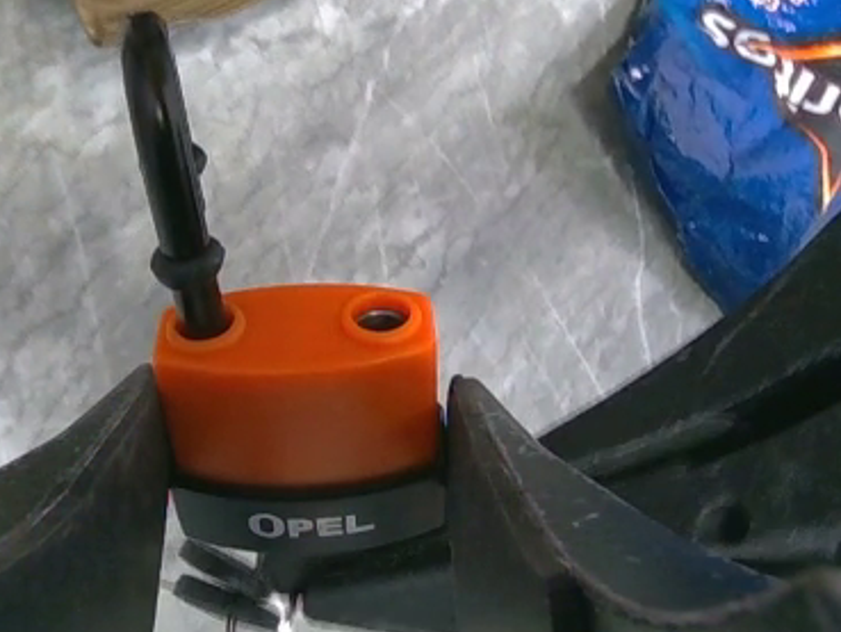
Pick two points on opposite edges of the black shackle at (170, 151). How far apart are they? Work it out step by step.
Actual size ≈ 4.5 cm
Endpoints: (149, 11), (198, 334)
Size in pixels = √((198 - 149)² + (334 - 11)²) = 327 px
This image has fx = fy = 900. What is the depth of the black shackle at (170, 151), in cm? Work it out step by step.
Distance from the camera = focal length × actual size / size in pixels = 900 × 4.5 / 327 = 12.4 cm
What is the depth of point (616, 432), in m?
0.166
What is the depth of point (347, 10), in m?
0.341
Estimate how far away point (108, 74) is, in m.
0.286
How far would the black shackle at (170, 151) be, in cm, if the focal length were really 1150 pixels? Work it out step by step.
Distance from the camera = focal length × actual size / size in pixels = 1150 × 4.5 / 327 = 15.8 cm
